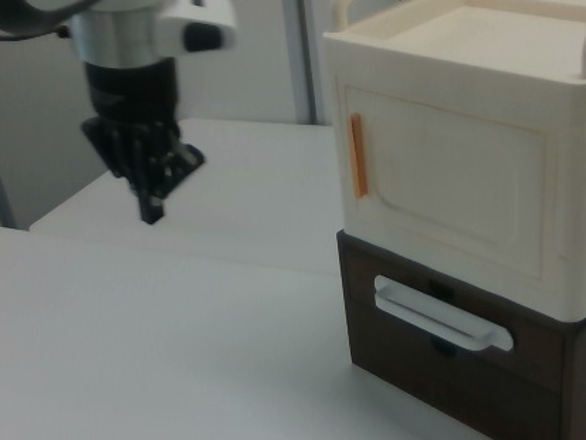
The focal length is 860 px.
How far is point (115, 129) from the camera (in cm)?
75.2
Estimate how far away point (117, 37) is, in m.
0.651
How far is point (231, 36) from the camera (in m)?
0.682
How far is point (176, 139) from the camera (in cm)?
74.4
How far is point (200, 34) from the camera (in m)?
0.674
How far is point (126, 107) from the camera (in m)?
0.702
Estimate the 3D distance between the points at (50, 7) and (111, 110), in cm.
14.3
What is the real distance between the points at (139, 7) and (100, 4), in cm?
3.0
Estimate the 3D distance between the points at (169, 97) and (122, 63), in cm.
6.0
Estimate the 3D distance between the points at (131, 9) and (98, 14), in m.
0.024
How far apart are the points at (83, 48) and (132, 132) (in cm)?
9.8
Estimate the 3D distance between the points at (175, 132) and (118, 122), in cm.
5.2
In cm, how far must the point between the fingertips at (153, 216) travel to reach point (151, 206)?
2.3
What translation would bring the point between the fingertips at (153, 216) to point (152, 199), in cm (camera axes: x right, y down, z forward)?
0.3, -1.3, -2.9
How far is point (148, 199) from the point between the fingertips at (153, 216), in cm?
3.3
